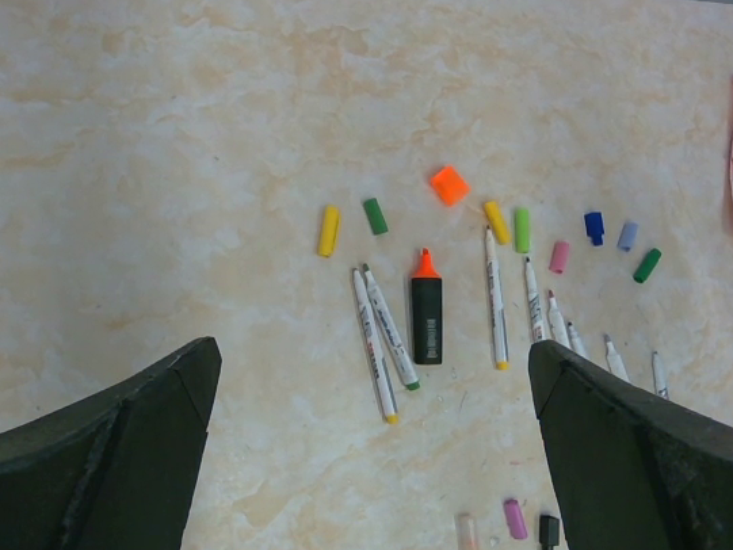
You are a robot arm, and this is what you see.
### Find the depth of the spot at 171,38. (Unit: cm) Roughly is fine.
43 cm

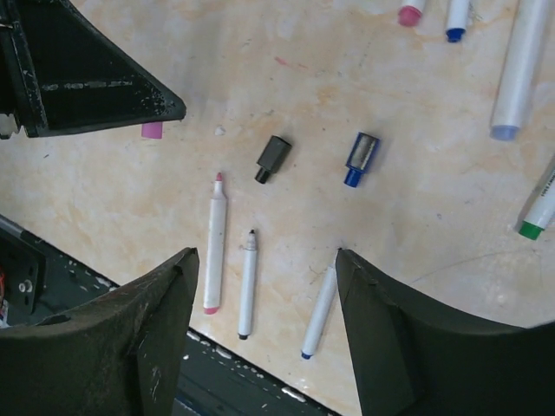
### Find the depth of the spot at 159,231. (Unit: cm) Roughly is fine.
29 cm

